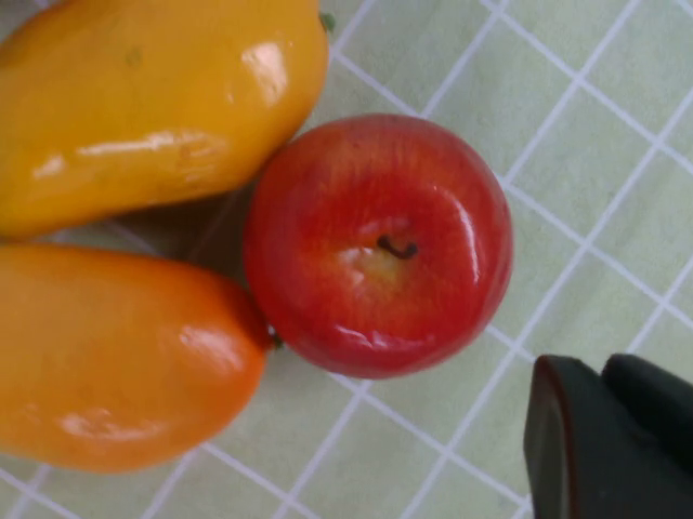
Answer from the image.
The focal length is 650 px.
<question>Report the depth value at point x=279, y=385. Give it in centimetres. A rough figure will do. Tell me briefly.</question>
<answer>24 centimeters, roughly.</answer>
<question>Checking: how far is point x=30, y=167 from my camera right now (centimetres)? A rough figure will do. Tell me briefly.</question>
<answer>19 centimeters from the camera.</answer>
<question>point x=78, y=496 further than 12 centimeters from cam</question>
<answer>yes</answer>
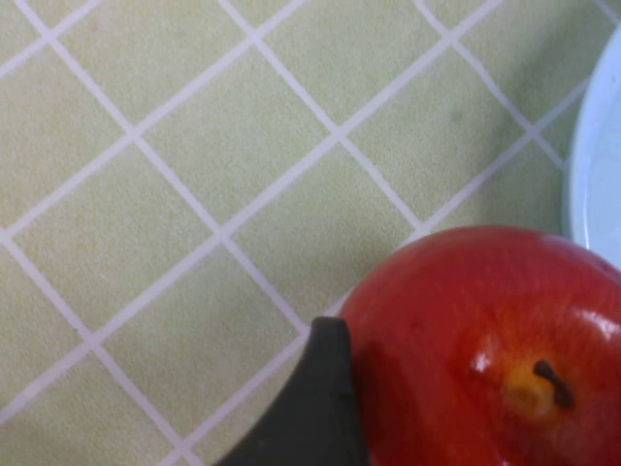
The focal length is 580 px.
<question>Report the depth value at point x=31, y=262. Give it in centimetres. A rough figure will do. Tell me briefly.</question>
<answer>18 centimeters, roughly.</answer>
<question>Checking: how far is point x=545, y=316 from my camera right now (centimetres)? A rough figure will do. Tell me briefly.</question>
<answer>10 centimeters from the camera.</answer>
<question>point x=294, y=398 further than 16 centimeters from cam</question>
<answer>no</answer>
